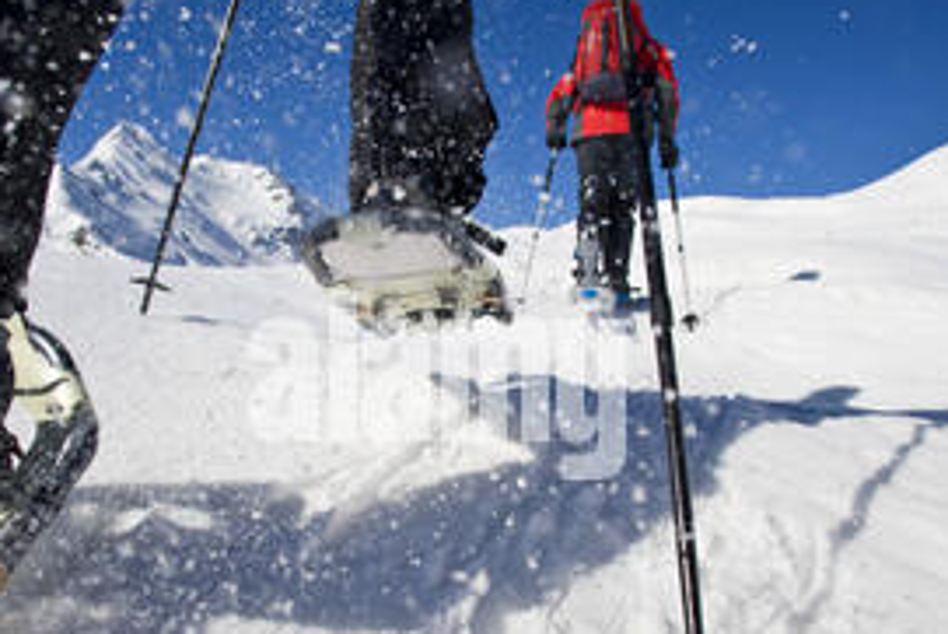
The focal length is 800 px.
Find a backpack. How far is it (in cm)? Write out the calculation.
Pixel: (606, 54)
Opposite edges: (596, 103), (613, 5)
Size in pixels = √((613 − 596)² + (103 − 5)²) = 99 px
Actual size ≈ 51.1 cm
Depth = focal length × actual size ÷ size in pixels = 800 × 51.1 ÷ 99 = 412.9 cm
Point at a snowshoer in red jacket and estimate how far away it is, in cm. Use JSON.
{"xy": [610, 138], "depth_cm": 431.3}
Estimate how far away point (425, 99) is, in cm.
243.4
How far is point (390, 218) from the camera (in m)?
2.273
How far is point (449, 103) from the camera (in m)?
2.473
